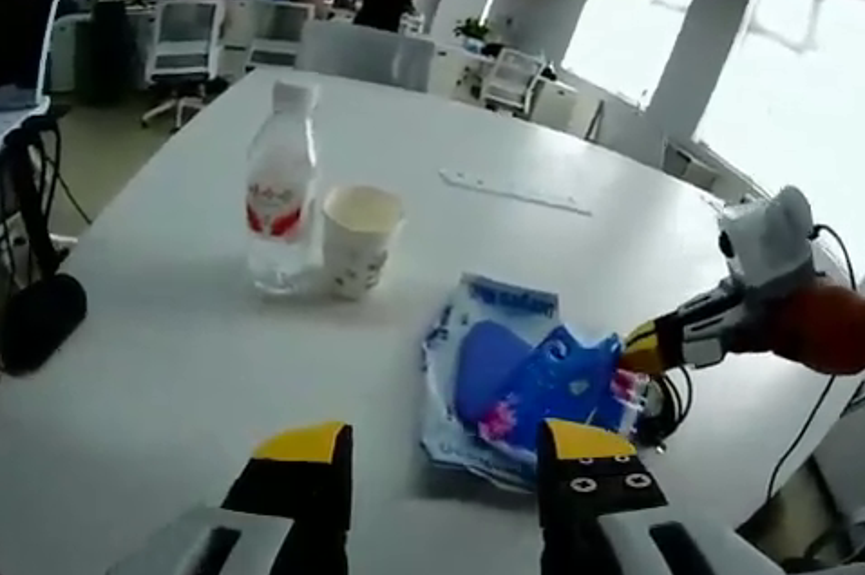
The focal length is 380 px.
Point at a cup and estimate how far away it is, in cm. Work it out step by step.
Position in the image: (359, 216)
Opposite edges: (362, 187), (362, 295)
Span in pixels = 295 - 187 = 108 px
True span ≈ 9.3 cm
Depth = focal length × true span / span in pixels = 380 × 9.3 / 108 = 32.7 cm
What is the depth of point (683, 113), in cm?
255.0
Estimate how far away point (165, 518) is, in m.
0.132
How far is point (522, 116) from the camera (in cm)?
335.2
